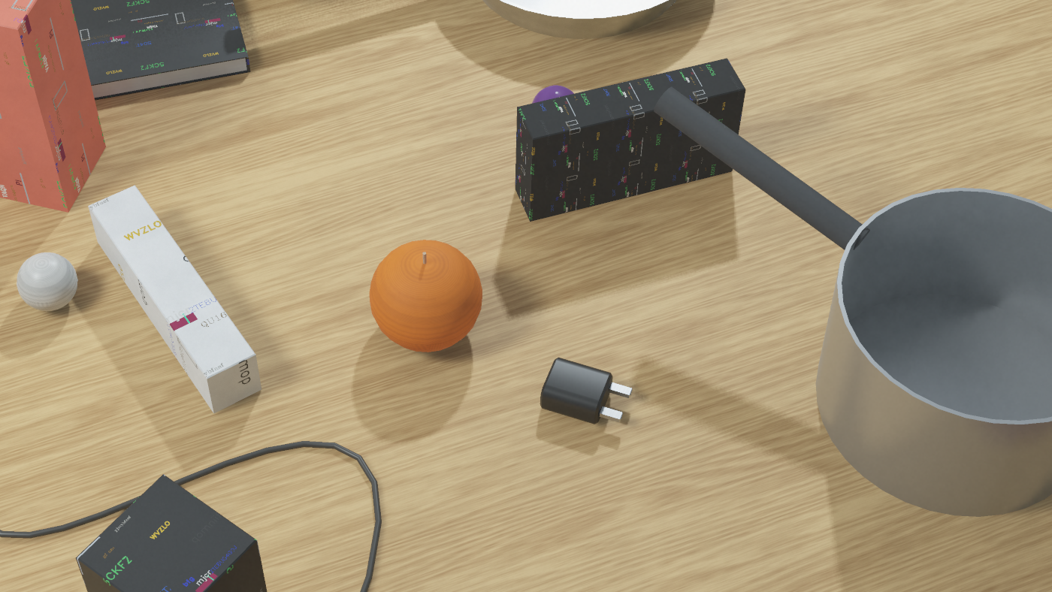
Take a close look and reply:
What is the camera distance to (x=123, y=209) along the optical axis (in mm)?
1291

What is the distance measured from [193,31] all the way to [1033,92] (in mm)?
696

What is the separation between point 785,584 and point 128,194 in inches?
21.85

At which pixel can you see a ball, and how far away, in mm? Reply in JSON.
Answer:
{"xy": [46, 282], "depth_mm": 1253}

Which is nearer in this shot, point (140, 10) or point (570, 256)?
point (570, 256)

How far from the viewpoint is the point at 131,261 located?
1260 millimetres

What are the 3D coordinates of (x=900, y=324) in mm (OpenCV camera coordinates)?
(275, 21, 1288)

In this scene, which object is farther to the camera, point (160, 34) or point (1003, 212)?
point (160, 34)

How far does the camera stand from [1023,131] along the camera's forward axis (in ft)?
4.657

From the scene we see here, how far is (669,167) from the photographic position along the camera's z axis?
1.354 meters

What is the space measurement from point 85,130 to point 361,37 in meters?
0.255

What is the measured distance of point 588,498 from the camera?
46.99 inches

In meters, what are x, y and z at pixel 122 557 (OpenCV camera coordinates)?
(-0.211, 0.136, 0.915)

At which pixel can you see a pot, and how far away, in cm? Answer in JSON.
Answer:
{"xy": [931, 329], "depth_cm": 128.6}

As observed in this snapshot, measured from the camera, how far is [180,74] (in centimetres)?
142.6

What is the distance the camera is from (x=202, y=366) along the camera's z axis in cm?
120.3

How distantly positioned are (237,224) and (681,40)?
0.411 meters

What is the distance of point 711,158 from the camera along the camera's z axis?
1363mm
